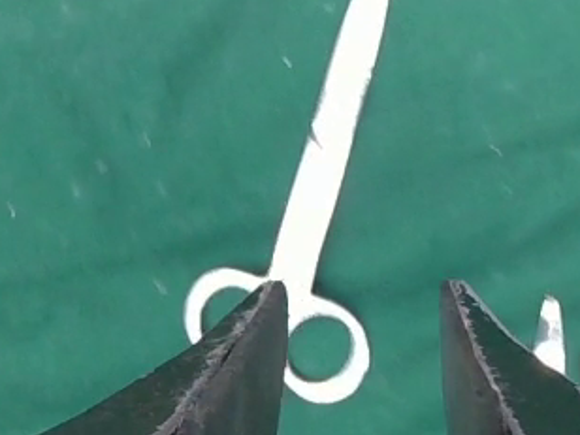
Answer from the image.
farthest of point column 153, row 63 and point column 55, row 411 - Point column 55, row 411
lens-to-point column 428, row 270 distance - 21.5 cm
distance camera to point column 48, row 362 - 23.1 cm
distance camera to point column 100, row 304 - 22.5 cm
